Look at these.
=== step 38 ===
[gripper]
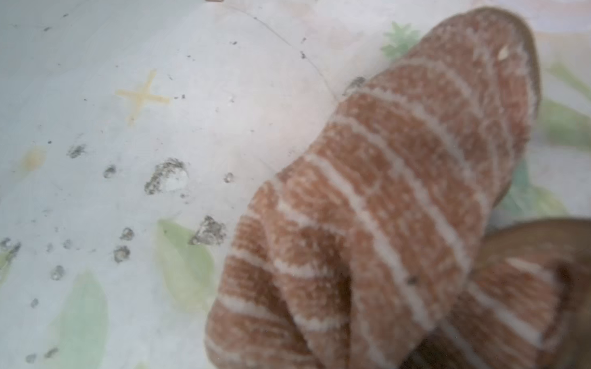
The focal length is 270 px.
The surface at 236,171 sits 5.2 inches from the camera.
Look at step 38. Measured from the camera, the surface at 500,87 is 3.2 inches away.
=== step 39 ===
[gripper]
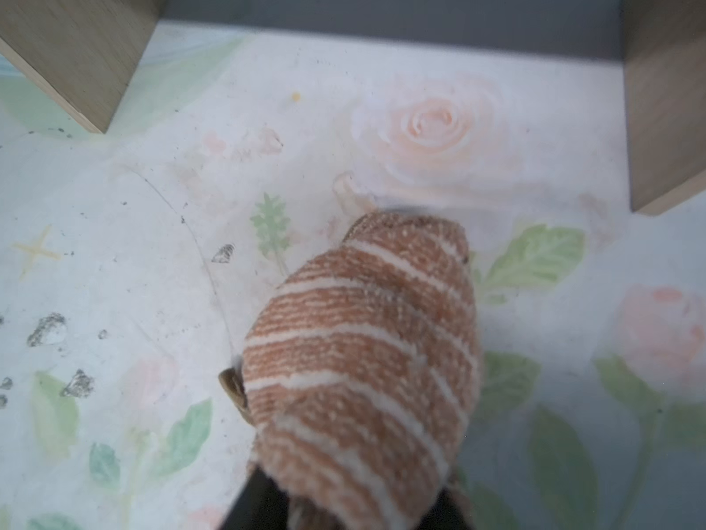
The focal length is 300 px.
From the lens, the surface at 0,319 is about 5.7 inches away.
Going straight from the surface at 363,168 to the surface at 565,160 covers 4.6 inches.
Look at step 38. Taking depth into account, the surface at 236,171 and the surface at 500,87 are 4.3 inches apart.
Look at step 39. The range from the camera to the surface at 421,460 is 2.4 inches.
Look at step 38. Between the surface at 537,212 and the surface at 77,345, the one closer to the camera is the surface at 537,212.
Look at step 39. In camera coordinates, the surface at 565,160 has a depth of 7.2 inches.
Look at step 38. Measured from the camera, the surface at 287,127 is 5.2 inches away.
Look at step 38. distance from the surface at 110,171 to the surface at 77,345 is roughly 2.8 inches
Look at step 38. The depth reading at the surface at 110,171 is 5.7 inches.
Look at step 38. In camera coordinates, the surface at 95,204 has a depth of 5.6 inches.
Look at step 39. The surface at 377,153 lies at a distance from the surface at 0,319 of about 9.1 inches.
